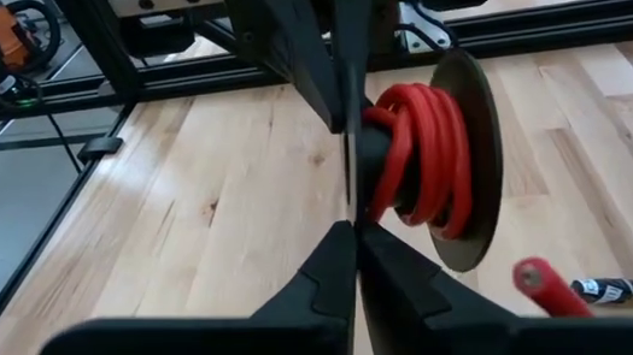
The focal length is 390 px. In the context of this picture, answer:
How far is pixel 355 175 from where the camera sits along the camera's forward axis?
0.116 m

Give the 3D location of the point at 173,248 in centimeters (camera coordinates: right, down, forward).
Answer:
(-13.6, 6.8, 37.0)

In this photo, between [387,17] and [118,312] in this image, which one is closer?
[387,17]

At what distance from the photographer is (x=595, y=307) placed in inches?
10.26

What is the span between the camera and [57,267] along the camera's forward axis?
1.249 ft

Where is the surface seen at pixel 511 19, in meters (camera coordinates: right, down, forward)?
(0.248, -0.200, 0.490)

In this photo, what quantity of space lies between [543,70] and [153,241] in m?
0.460

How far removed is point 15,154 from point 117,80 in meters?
2.015

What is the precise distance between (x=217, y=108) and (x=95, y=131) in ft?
0.668

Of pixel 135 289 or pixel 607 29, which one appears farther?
pixel 607 29

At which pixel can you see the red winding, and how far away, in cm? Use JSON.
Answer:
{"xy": [427, 154], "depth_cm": 11.5}

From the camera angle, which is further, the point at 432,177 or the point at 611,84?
the point at 611,84

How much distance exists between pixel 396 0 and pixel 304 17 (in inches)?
2.17

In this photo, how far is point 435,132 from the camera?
0.383 ft

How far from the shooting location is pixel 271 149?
43.9cm

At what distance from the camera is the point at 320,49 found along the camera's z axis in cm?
13.3

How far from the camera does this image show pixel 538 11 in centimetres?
48.9

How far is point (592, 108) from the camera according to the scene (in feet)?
1.264
